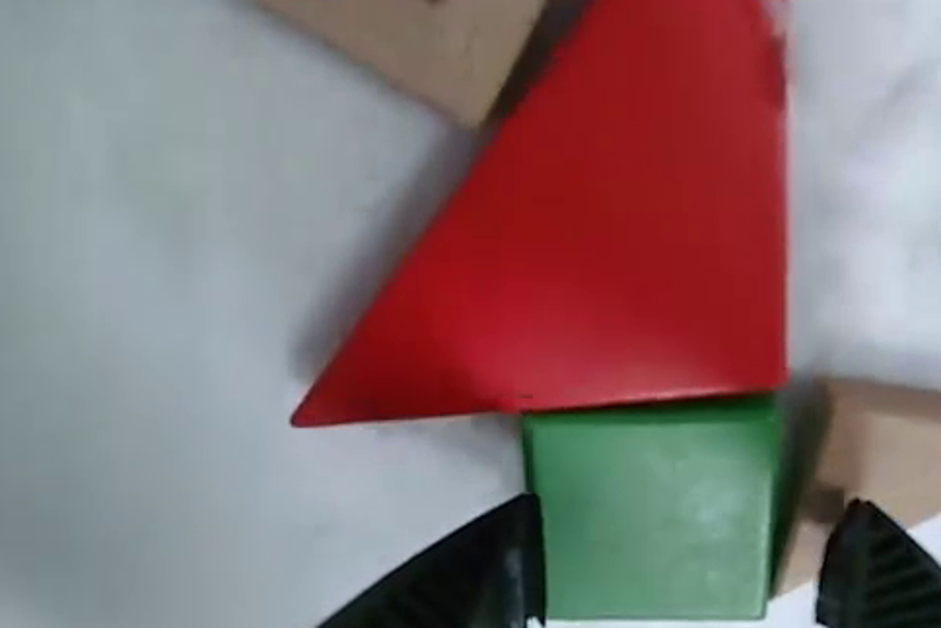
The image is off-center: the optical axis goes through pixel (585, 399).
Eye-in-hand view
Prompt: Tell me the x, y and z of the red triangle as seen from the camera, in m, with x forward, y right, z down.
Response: (0.111, 0.002, -0.017)

